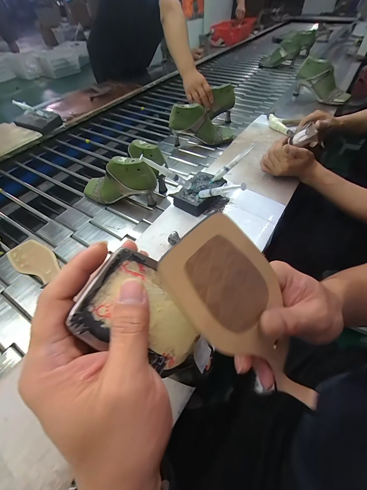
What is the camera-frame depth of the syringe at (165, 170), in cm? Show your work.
Opposite edges: (140, 156), (189, 188)
Real size across the line of sight ~ 13.7 cm
Size in pixels = sqrt((189 - 140)**2 + (188 - 156)**2) = 59 px
Focal length ~ 220 px
Depth = focal length * real size / size in pixels = 220 * 13.7 / 59 = 51.1 cm
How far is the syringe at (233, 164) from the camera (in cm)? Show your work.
Opposite edges: (211, 182), (252, 144)
Real size across the line of sight ~ 14.1 cm
Size in pixels = sqrt((252 - 211)**2 + (182 - 144)**2) = 56 px
Depth = focal length * real size / size in pixels = 220 * 14.1 / 56 = 55.4 cm
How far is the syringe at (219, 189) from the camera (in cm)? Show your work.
Opposite edges: (198, 196), (246, 186)
Real size across the line of sight ~ 10.5 cm
Size in pixels = sqrt((246 - 198)**2 + (196 - 186)**2) = 49 px
Depth = focal length * real size / size in pixels = 220 * 10.5 / 49 = 47.1 cm
